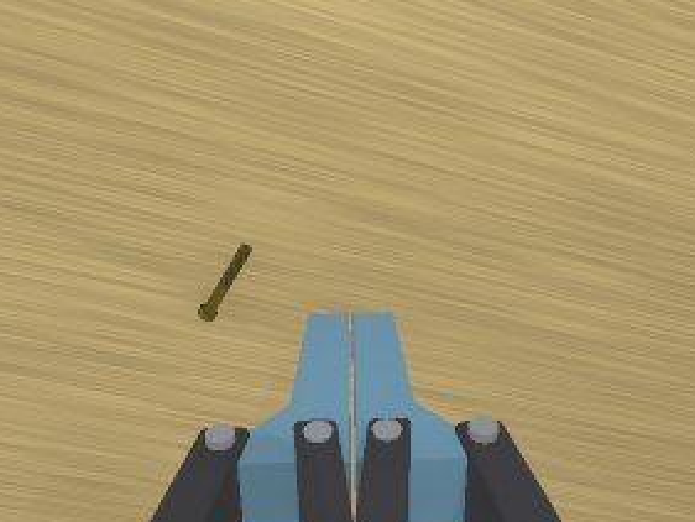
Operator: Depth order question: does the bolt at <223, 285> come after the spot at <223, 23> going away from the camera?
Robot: yes
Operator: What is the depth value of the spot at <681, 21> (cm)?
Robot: ~16.4 cm
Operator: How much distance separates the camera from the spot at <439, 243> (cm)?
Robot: ~18.7 cm
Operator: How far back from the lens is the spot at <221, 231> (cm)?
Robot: ~18.2 cm
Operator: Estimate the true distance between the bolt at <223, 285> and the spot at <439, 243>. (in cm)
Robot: ~5.2 cm
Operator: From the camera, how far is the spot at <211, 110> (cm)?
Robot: ~16.8 cm
